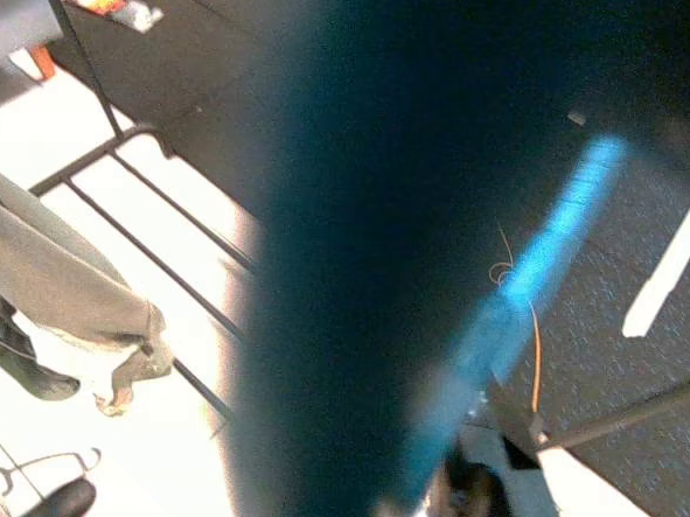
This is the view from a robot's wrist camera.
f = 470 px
Query: quick q: point (x=62, y=119) farther from cam than point (x=153, y=407)? Write 1 for yes and 0 for no.
Result: 1
Query: Need to know the nearer one: point (x=614, y=290) or point (x=640, y=406).
Result: point (x=640, y=406)
Query: Is point (x=152, y=155) at a shallower depth than point (x=118, y=286)? Write 1 for yes and 0 for no.
Result: 0
Query: How far away from the viewer does point (x=118, y=106) sit?
Result: ~117.5 cm
